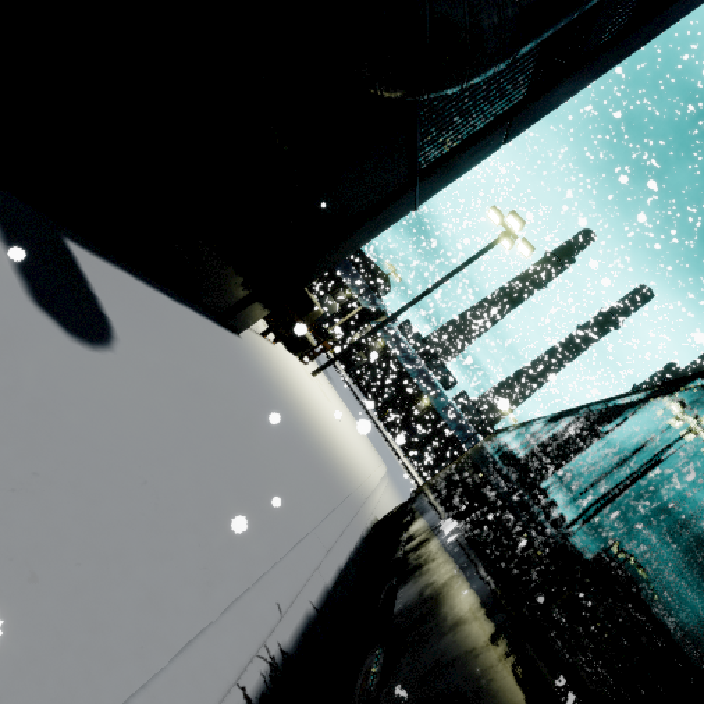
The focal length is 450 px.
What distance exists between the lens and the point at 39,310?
3551 mm

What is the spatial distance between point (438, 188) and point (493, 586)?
352 inches

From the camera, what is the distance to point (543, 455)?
4.42 m

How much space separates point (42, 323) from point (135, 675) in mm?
2517

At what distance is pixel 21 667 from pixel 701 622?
2.40 m

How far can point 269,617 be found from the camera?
377 cm

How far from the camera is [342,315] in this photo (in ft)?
174

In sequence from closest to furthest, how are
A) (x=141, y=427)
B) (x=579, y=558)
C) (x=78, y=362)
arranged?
(x=579, y=558)
(x=78, y=362)
(x=141, y=427)

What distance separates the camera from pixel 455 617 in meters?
2.26

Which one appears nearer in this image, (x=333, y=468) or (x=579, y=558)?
(x=579, y=558)

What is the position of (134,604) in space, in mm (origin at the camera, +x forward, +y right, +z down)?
(2642, -1229, 1410)

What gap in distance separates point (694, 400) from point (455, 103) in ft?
22.4

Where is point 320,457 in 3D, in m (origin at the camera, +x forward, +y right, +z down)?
(9.54, -0.66, 2.16)

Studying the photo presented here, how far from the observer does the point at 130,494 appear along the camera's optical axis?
3180mm

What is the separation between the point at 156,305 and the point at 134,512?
3.73 meters

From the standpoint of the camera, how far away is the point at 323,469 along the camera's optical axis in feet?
29.7

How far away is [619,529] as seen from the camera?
188 cm

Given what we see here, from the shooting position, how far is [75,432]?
3.06 metres

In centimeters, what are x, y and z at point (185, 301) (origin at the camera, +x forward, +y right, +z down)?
(771, -289, -91)

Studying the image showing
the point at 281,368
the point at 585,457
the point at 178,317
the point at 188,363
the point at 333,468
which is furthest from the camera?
the point at 281,368

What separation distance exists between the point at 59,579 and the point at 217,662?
1163 mm

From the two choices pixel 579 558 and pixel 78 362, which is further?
pixel 78 362

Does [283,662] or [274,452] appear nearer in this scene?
[283,662]
